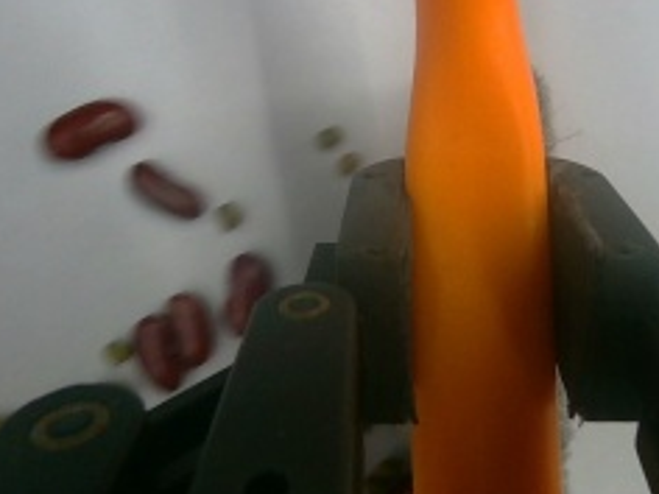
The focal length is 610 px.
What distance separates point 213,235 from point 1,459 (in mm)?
75

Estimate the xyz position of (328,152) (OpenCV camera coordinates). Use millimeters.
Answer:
(0, -22, 139)

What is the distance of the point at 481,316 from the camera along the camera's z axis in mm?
81

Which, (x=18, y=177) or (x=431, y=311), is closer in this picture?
(x=431, y=311)

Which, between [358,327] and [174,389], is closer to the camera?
[358,327]

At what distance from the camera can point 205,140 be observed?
0.132 metres

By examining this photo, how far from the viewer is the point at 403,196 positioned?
8.8cm

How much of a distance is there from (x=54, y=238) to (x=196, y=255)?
0.026 m

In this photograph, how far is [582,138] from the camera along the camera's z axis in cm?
15.6

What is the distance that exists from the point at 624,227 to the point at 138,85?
9.9cm

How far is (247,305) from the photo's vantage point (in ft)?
0.439

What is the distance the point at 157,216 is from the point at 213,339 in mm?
28

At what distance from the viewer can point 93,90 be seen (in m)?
0.127

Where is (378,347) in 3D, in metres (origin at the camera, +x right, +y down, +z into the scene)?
(0.006, 0.013, 0.077)

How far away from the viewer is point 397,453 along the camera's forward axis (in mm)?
132

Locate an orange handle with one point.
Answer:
[473,93]

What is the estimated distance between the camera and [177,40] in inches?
5.16
